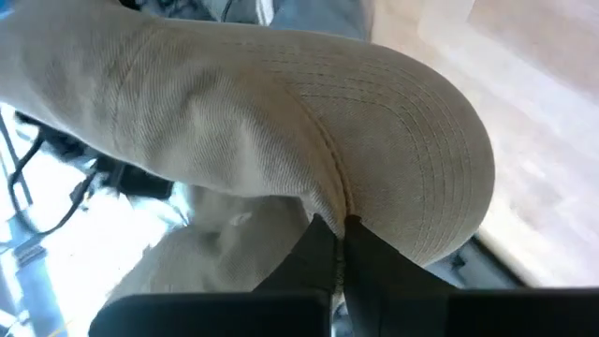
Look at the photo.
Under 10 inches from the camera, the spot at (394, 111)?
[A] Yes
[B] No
[A] Yes
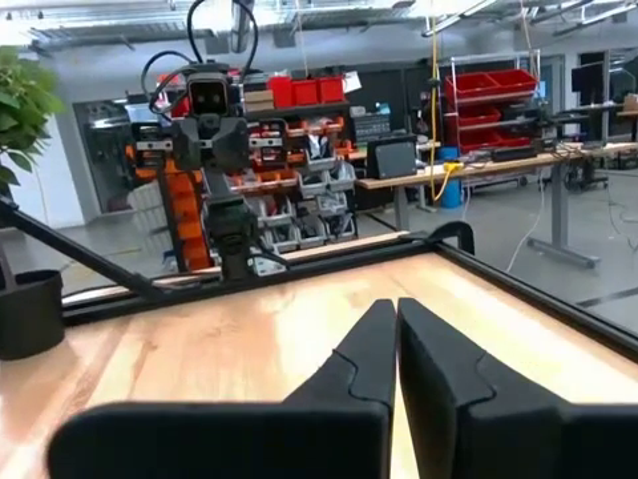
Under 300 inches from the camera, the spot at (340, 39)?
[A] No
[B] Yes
[B] Yes
